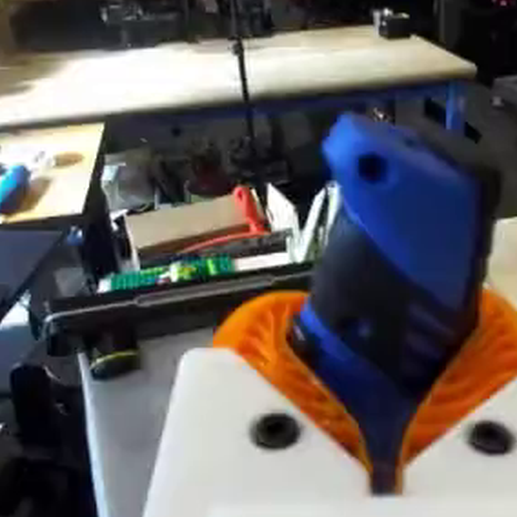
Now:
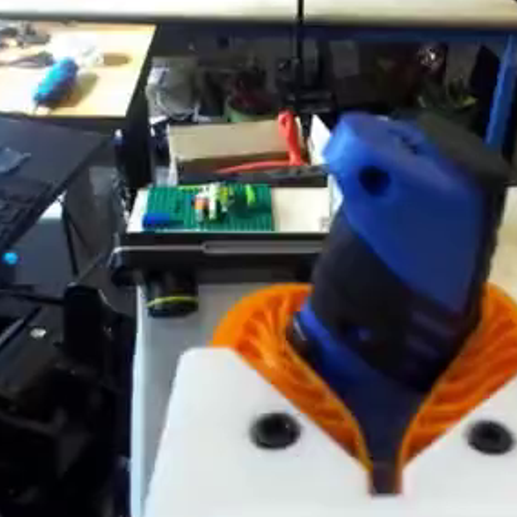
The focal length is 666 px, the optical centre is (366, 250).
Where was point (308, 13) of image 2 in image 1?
[253, 91]
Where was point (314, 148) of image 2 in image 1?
[273, 217]
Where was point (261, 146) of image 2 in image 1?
[220, 222]
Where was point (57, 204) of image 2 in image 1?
[20, 309]
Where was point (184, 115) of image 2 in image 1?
[144, 206]
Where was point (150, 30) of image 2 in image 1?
[99, 127]
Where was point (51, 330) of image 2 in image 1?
[8, 422]
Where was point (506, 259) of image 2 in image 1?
hidden
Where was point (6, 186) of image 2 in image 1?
out of view
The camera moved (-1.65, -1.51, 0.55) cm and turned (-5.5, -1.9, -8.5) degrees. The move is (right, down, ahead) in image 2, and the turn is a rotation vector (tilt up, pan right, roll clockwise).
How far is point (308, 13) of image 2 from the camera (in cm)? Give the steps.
In image 1: (253, 91)
Lens distortion: small
Corrected for the turn = (253, 91) rotated by (5.5, 1.9, 8.5) degrees = (303, 9)
Shift in x = 303 - 308 = -5 px, too small to triangulate
Depth ≈ 212.0 cm
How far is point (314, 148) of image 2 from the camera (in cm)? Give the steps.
In image 1: (273, 217)
Lens distortion: small
Corrected for the turn = (273, 217) rotated by (5.5, 1.9, 8.5) degrees = (305, 141)
Shift in x = 305 - 314 = -9 px, too small to triangulate
Depth ≈ 121.9 cm
